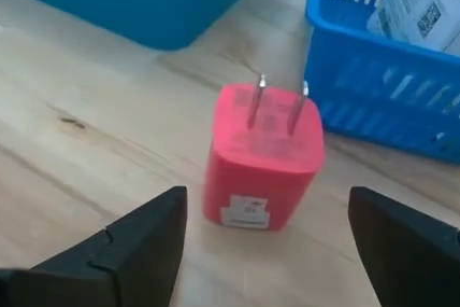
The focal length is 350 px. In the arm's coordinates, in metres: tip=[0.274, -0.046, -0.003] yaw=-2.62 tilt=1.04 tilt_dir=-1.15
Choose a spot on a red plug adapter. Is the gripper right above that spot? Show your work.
Red plug adapter: at (261, 156)
Where the gripper would land: (270, 199)
Offset right in the picture: about -0.006 m
Offset up in the picture: about 0.005 m
Picture right, in the arm's axes = (cos(yaw), sin(yaw)) = (cos(-2.62), sin(-2.62)) = (-0.867, -0.498)
Picture up, in the arm's axes = (-sin(yaw), cos(yaw)) = (0.498, -0.867)
Move = offset right * picture right + offset up * picture up = -0.006 * (-0.867, -0.498) + 0.005 * (0.498, -0.867) = (0.008, -0.001) m
New position = tip + move = (0.274, -0.046) + (0.008, -0.001) = (0.282, -0.047) m
Distance to move = sqrt(0.008^2 + (-0.001)^2) = 0.008 m
Lined up (within 0.02 m)? 0.008 < 0.02, so yes
